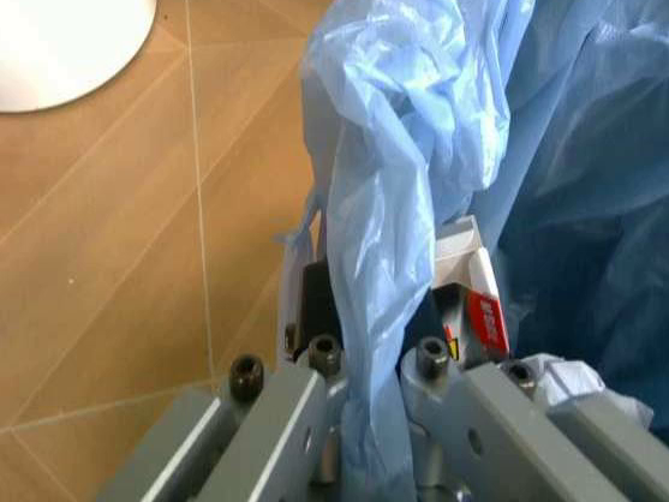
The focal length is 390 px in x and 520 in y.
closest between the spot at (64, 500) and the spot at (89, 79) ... The spot at (64, 500).
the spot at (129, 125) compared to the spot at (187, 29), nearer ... The spot at (129, 125).
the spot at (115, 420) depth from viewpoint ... 40 cm.
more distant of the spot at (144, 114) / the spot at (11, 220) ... The spot at (144, 114).
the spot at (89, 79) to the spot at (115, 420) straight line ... 36 cm.
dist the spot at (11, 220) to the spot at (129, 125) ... 17 cm.
